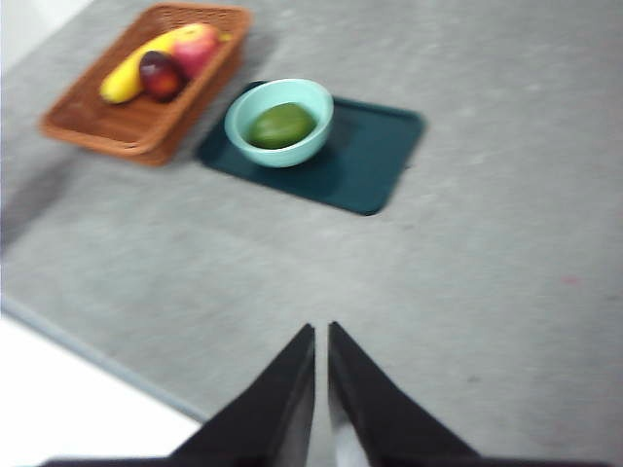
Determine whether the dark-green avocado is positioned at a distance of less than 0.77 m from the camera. Yep
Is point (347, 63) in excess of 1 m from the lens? Nope
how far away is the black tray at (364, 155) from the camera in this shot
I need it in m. 0.535
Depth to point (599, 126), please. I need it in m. 0.505
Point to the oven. No oven in view
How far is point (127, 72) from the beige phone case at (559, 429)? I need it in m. Not in frame
